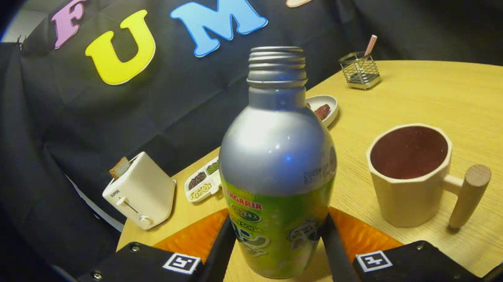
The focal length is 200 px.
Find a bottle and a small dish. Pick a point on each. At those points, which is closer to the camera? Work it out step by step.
Bottle: at (277, 165), depth ~ 8.4 cm
Small dish: at (323, 109), depth ~ 51.1 cm
Compare the depths: 8.4 < 51.1
Answer: bottle
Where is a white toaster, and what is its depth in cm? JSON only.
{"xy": [140, 197], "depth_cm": 34.1}
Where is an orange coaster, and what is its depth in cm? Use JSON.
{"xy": [199, 238], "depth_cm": 9.5}
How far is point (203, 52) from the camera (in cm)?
66.3
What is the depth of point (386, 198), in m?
0.168
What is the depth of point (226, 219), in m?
0.123
